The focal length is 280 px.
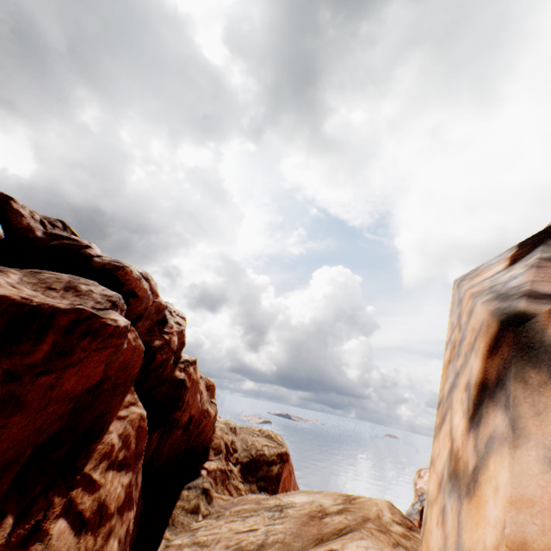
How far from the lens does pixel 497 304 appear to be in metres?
3.53

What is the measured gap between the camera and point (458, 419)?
3.58 meters

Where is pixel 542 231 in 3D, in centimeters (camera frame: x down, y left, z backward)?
(-94, -568, -585)

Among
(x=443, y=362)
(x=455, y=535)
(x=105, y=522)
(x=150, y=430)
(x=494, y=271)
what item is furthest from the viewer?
(x=150, y=430)

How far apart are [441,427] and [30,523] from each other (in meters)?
8.78

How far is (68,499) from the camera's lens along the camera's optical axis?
7.07m

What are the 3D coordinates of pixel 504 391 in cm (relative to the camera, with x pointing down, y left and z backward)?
(103, -202, -244)

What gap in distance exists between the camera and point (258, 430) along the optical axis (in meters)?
27.8

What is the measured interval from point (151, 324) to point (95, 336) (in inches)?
300

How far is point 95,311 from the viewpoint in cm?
847

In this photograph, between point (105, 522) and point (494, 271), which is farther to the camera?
point (105, 522)

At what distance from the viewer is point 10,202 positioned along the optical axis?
33.5ft

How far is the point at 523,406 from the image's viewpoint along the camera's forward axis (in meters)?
2.07

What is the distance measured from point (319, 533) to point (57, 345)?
10133 millimetres

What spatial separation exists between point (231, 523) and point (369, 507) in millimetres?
5688

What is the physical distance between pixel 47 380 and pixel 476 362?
29.1ft

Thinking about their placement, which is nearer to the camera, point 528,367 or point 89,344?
point 528,367

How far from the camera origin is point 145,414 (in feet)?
37.9

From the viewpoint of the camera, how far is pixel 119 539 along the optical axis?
827 centimetres

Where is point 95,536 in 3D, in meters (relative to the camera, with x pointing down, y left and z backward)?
(6.81, 4.70, -7.18)

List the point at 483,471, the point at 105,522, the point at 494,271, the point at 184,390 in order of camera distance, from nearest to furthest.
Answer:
the point at 483,471
the point at 494,271
the point at 105,522
the point at 184,390

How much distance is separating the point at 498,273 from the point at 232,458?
22.6 metres
